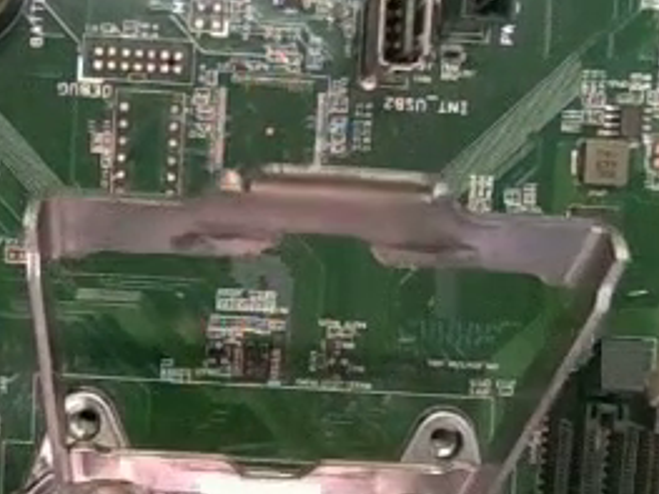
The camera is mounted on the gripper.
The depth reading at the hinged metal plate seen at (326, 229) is 15.6cm.
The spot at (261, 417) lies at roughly 15.4cm from the camera.
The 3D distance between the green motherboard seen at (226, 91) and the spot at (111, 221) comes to 2.7cm.
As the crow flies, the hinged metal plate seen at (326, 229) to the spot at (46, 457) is 5.6cm.
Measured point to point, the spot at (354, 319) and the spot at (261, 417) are 2.1cm apart.
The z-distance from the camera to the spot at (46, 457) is 14.8cm.
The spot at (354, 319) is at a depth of 15.7cm.
